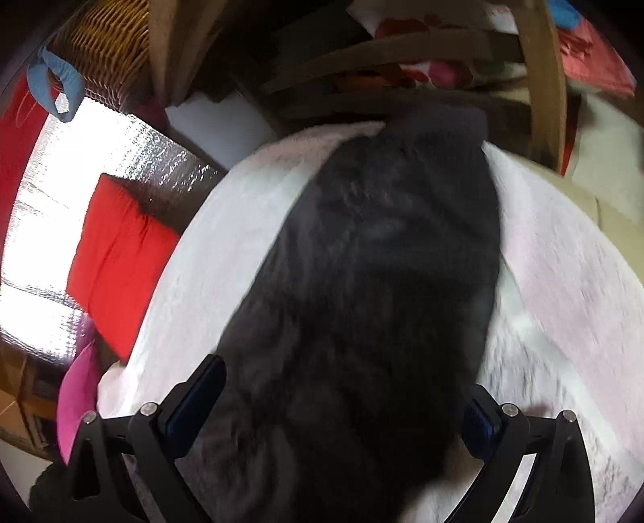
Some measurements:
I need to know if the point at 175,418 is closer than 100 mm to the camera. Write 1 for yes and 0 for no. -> 1
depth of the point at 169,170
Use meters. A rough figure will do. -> Around 0.56 m
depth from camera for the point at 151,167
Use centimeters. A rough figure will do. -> Around 52 cm
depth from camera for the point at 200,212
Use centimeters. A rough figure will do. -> Around 37 cm
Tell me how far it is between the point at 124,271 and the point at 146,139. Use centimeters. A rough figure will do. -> Around 37 cm
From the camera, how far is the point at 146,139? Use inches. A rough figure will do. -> Around 18 in
